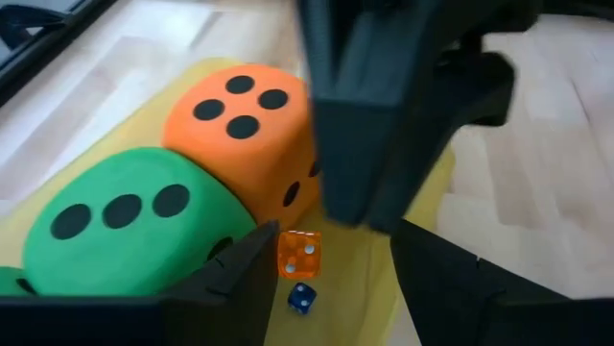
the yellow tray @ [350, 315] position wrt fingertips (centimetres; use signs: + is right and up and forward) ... +1.4, -8.4, +4.7
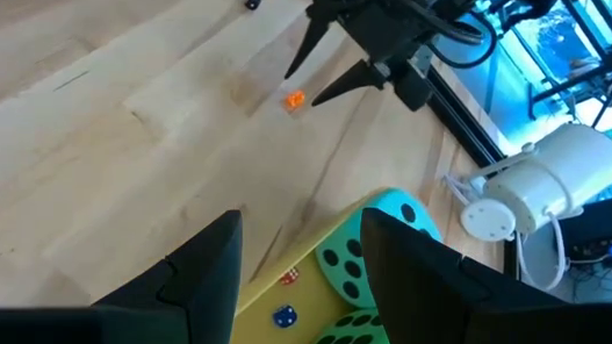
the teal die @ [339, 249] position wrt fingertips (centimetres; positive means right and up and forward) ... +4.7, -12.6, +18.9
